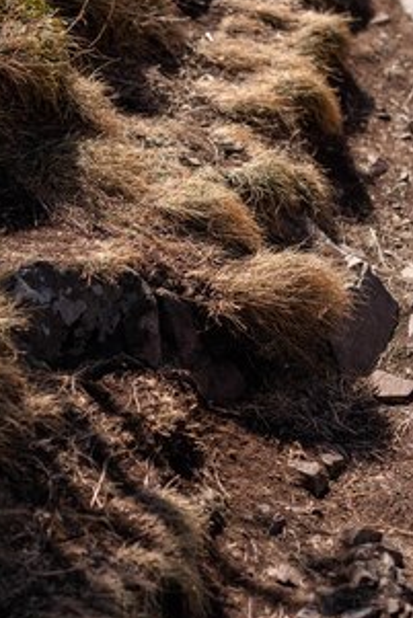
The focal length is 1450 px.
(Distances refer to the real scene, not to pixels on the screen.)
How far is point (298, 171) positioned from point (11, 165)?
1140 millimetres

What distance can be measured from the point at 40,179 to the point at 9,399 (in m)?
1.01

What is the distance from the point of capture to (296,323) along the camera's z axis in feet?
15.3

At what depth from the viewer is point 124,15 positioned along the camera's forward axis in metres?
5.51

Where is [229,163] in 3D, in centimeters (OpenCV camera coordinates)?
(8, -52, 512)

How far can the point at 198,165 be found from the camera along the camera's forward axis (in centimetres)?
503

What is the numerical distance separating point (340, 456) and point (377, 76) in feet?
7.63

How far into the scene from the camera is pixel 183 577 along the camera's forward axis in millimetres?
3682

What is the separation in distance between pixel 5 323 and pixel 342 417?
1.22 meters

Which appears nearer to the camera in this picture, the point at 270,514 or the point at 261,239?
the point at 270,514

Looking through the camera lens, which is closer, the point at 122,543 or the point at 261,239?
the point at 122,543

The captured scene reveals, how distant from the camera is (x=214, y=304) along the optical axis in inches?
178

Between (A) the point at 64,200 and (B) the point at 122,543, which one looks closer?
(B) the point at 122,543

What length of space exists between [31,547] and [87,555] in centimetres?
15

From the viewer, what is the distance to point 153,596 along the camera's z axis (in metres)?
3.62

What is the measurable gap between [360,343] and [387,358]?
0.39ft

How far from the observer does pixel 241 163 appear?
5.12 m

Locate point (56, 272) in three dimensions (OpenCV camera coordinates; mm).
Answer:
(-439, -108, 4216)

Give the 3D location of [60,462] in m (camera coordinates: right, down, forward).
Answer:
(-0.38, 0.41, 3.82)

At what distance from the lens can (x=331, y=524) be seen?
13.8ft

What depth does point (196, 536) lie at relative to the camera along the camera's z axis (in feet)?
12.5
